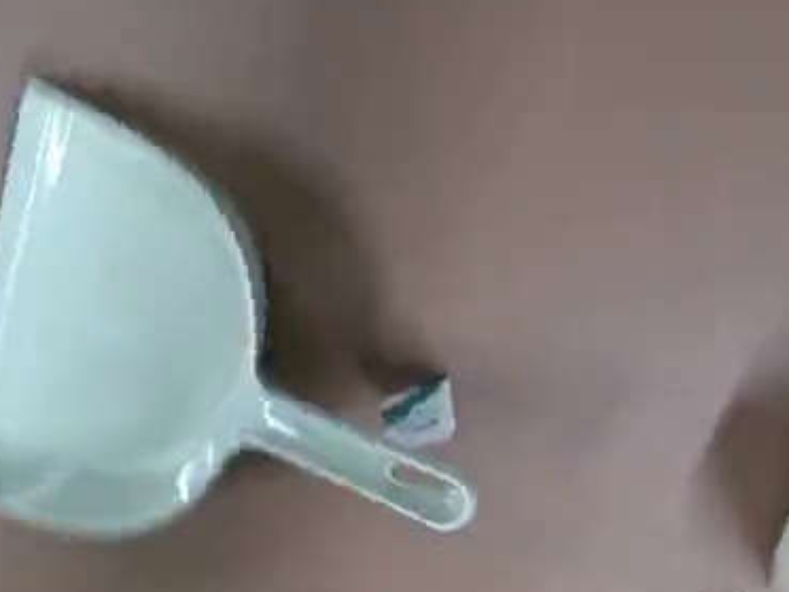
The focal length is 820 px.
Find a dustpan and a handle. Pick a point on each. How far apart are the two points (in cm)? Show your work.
Dustpan: pixel (109, 395), depth: about 47.2 cm
Handle: pixel (295, 433), depth: about 43.7 cm
Gap across the image: about 11.9 cm
Depth gap = 47.2 - 43.7 = 3.5 cm
Total distance = sqrt(gap across the image^2 + depth gap^2) = sqrt(11.9^2 + 3.5^2) = 12.4 cm
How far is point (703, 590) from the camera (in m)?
0.532
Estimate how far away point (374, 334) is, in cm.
47.6
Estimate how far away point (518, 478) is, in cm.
50.4
